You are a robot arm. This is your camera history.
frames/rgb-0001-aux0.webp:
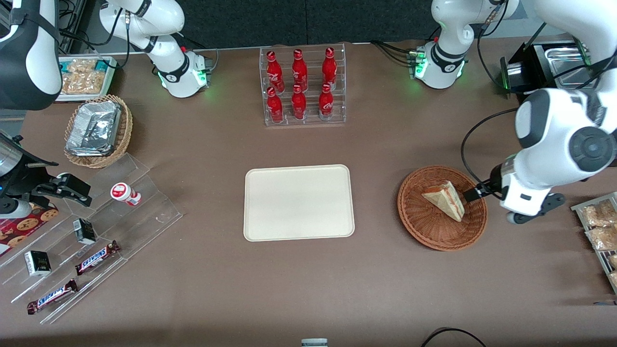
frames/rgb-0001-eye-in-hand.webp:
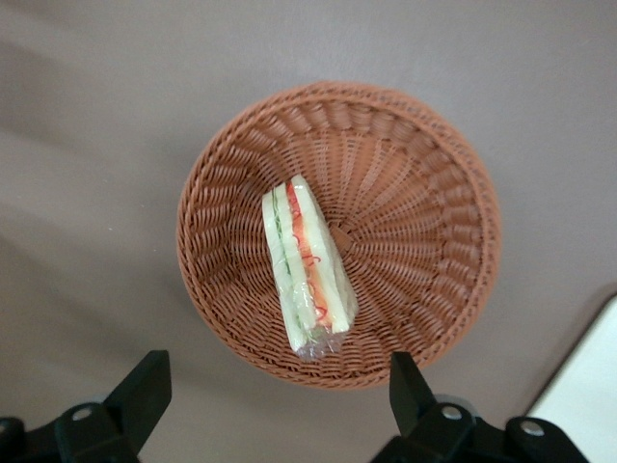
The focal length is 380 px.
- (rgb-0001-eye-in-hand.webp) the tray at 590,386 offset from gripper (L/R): right by 32.7 centimeters
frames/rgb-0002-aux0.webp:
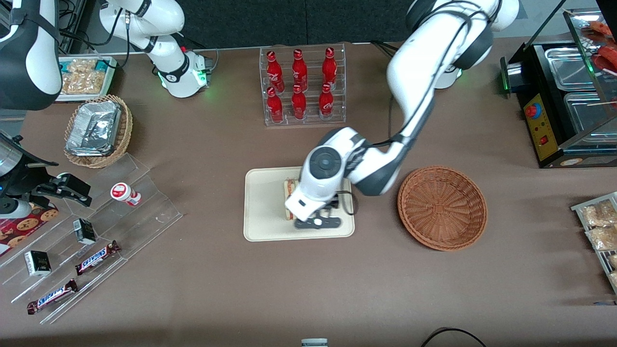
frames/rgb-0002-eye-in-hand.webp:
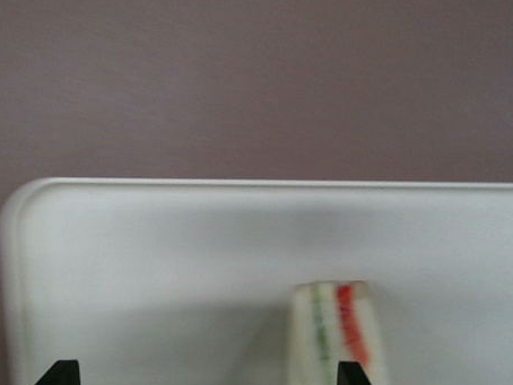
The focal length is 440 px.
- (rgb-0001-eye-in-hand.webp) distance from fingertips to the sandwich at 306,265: 14.6 centimeters
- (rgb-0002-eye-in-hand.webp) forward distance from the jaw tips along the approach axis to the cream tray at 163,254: 12.4 centimeters
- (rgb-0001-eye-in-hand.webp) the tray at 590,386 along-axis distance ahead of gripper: 22.9 centimeters
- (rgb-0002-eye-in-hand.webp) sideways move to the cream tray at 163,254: left by 4.0 centimeters
